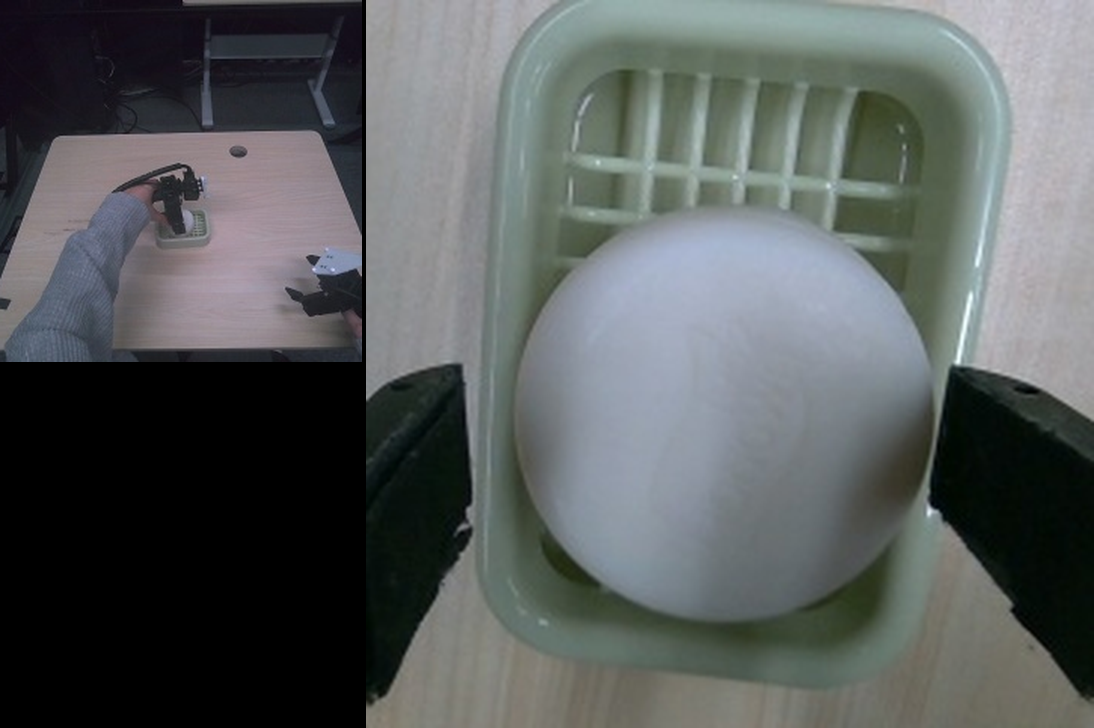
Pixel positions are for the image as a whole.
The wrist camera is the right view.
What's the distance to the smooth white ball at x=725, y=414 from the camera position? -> 95 mm
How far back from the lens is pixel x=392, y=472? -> 67 mm
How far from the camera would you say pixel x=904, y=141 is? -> 132 mm
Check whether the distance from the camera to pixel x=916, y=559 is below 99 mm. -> no
